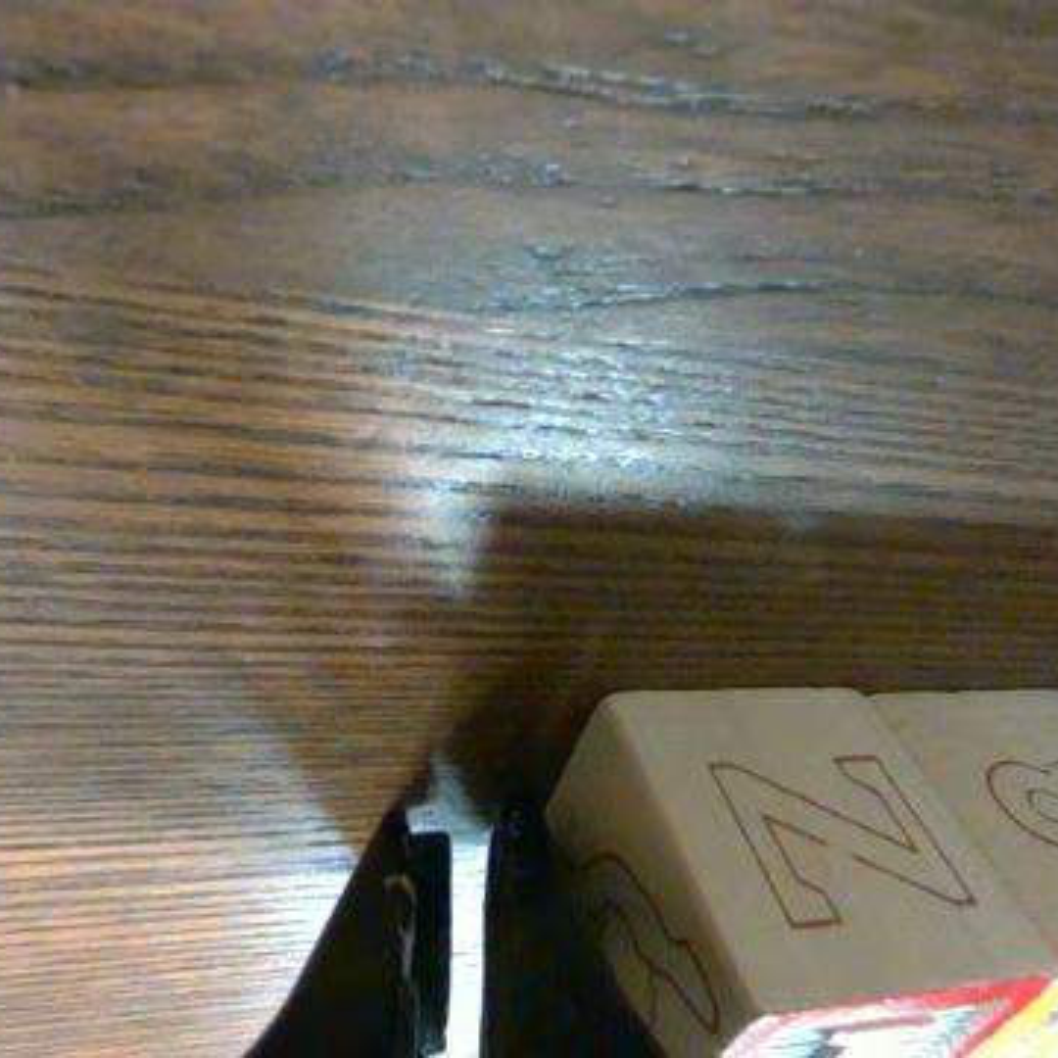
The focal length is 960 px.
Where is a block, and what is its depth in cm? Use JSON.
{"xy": [803, 912], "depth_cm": 7.3}
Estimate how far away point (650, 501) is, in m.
0.074
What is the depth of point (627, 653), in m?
0.085
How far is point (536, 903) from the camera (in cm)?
7.5
